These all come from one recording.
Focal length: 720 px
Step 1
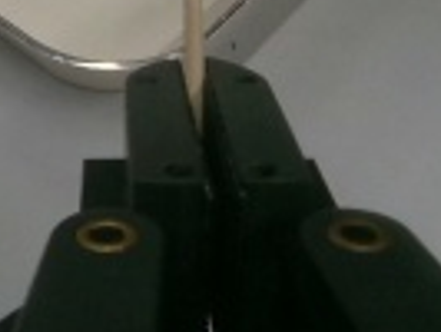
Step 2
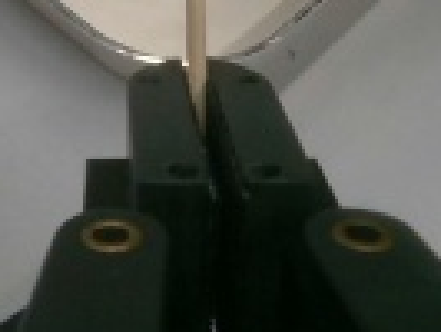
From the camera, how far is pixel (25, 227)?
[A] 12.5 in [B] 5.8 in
[B]
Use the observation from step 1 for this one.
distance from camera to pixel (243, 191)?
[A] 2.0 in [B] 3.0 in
[B]
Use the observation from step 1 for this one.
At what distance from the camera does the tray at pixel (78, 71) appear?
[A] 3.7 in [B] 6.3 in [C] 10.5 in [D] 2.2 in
[B]
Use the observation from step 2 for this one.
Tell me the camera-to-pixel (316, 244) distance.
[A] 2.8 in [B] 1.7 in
[A]
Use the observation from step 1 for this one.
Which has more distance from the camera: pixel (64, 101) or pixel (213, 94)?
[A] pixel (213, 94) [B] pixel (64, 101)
[B]
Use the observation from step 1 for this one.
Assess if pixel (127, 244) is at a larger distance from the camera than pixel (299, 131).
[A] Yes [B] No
[B]
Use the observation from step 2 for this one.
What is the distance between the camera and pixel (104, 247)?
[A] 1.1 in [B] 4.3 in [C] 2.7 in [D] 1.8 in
[C]
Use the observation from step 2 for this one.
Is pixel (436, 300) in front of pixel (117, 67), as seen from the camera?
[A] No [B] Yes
[B]
